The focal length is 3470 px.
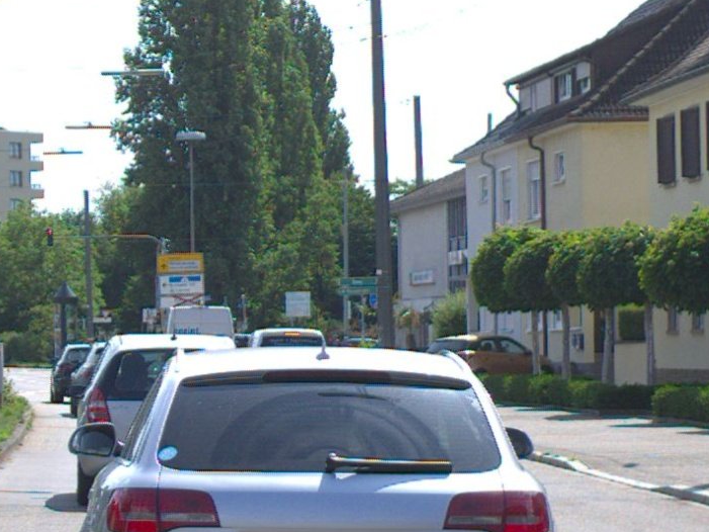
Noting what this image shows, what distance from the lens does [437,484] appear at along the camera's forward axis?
11.8m

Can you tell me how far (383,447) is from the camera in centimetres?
1180

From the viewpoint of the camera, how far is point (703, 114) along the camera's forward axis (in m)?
74.3

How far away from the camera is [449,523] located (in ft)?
38.4

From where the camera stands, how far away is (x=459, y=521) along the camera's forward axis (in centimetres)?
1171

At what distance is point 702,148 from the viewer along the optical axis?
7439 cm

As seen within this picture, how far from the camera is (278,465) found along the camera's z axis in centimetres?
1255

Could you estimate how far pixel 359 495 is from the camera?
11.7 metres
